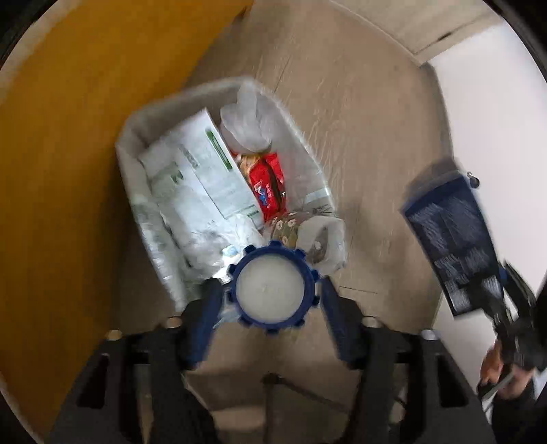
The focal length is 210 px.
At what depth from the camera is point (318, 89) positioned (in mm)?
472

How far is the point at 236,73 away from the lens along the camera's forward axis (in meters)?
0.407

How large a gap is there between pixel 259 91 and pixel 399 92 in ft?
2.352

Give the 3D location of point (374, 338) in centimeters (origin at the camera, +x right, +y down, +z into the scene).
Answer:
(4.0, 4.2, 6.6)

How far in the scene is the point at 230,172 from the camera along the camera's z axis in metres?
0.259

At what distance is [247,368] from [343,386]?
33.8cm

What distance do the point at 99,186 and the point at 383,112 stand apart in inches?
29.38

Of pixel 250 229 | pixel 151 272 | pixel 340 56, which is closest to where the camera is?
pixel 250 229

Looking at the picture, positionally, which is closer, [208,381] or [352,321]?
[352,321]

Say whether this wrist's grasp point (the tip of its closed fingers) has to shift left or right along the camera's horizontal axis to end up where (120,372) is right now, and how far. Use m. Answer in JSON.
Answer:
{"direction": "left", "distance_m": 0.049}

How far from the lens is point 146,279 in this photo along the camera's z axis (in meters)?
0.349

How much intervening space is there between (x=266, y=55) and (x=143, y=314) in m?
0.695

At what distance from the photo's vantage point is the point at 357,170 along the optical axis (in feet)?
1.640

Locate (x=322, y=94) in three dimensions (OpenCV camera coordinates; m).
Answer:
(0.140, -0.367, 0.475)

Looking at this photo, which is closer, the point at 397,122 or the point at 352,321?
the point at 352,321

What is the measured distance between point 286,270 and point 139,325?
388 mm

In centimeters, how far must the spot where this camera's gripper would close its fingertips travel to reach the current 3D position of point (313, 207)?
19.7

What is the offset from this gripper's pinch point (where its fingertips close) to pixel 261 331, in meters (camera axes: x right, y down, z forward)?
(-0.021, 0.190, 0.295)

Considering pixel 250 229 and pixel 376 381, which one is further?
pixel 250 229

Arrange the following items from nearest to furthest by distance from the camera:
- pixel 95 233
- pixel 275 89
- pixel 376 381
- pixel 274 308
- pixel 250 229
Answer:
pixel 376 381 < pixel 274 308 < pixel 95 233 < pixel 250 229 < pixel 275 89

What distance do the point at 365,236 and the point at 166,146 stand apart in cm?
48.3

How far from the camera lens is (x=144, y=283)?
347 millimetres

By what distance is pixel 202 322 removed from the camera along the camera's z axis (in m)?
0.082

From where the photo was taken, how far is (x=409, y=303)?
1.862ft

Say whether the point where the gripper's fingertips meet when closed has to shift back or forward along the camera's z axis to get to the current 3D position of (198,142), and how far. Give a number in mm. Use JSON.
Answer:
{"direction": "forward", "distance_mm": 105}

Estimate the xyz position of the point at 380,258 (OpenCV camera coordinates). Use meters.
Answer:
(0.300, 0.078, 0.521)

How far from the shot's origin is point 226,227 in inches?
10.88
